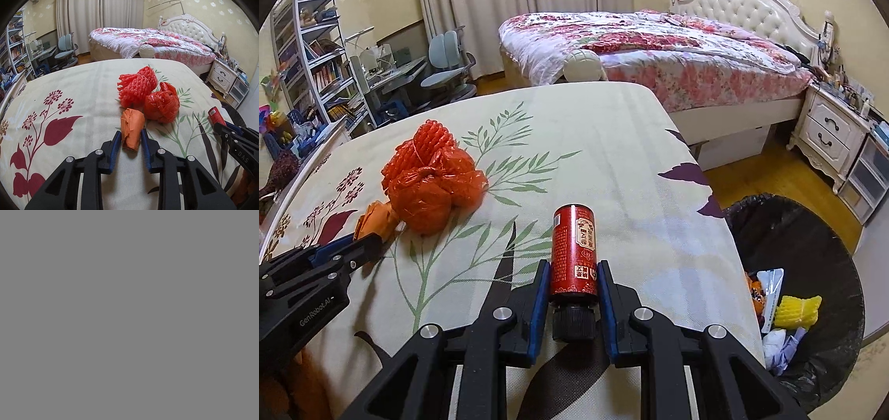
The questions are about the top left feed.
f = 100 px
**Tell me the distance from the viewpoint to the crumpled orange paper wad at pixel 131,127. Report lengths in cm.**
11.7 cm

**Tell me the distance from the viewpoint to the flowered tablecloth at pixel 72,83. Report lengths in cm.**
21.9 cm

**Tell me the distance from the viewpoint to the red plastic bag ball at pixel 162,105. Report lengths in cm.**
12.1 cm

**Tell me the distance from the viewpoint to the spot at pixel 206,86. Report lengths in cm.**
23.9 cm

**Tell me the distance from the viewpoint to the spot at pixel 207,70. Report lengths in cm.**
122.6 cm

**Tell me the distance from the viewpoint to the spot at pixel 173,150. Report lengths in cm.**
11.7 cm

